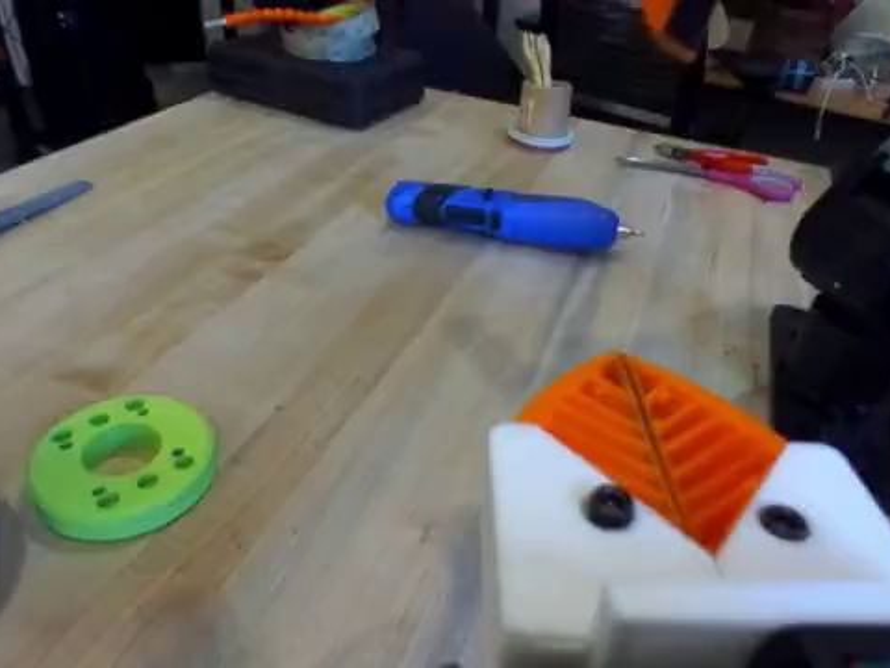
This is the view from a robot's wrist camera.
narrower than 80 mm, the blue screwdriver seen at (x=560, y=223)? Answer yes or no.
Yes.
how long the blue screwdriver seen at (x=560, y=223) is in millimeters? Use a full sentence.
From one end to the other, the blue screwdriver seen at (x=560, y=223) is roughly 233 mm.
Of the dark screw seen at (x=609, y=501) and the blue screwdriver seen at (x=560, y=223), which one is farther from the camera? Use a full sentence.
Between the dark screw seen at (x=609, y=501) and the blue screwdriver seen at (x=560, y=223), the one that lies farther from the camera is the blue screwdriver.
